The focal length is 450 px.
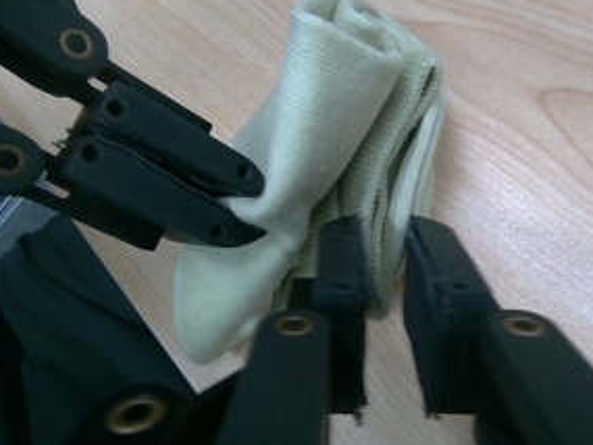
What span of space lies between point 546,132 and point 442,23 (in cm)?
5.1

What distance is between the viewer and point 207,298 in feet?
0.34

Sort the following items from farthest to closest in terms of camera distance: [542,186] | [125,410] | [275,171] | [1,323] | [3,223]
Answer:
[3,223] > [1,323] > [542,186] > [275,171] > [125,410]

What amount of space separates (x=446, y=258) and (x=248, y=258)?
43 millimetres

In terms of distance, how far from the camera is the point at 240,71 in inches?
6.75

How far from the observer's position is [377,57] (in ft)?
0.25

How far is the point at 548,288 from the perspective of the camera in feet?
0.35

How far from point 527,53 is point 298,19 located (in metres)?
0.09

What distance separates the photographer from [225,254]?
0.10 m

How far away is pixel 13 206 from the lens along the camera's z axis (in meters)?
1.14

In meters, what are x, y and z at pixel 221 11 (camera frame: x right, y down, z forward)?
(-0.030, -0.085, 0.187)

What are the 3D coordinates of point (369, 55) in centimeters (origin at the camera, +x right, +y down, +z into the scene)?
(1.2, -2.8, 7.5)

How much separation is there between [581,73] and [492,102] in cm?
2.5

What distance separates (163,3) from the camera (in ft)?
0.67

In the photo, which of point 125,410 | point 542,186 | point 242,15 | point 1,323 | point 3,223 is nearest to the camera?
point 125,410

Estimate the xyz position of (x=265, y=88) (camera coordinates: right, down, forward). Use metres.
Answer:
(-0.011, -0.048, 0.164)

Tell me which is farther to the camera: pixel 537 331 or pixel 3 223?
pixel 3 223

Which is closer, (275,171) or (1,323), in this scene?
(275,171)

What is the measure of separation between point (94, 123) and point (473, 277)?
7.1 cm

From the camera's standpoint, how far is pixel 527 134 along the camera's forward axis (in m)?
0.12

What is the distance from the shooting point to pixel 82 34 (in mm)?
87

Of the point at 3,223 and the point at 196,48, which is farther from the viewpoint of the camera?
the point at 3,223

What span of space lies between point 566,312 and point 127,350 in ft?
0.68
